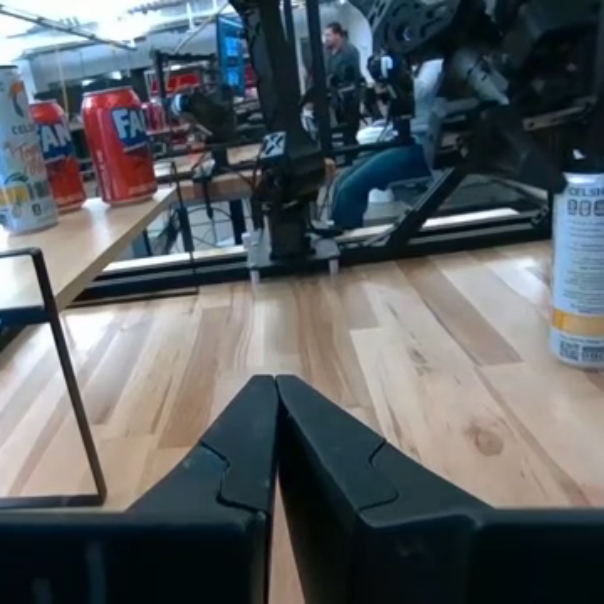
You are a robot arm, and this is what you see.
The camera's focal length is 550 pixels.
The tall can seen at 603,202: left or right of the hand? I'd say right.
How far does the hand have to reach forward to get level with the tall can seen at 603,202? I'd say 11.0 in.
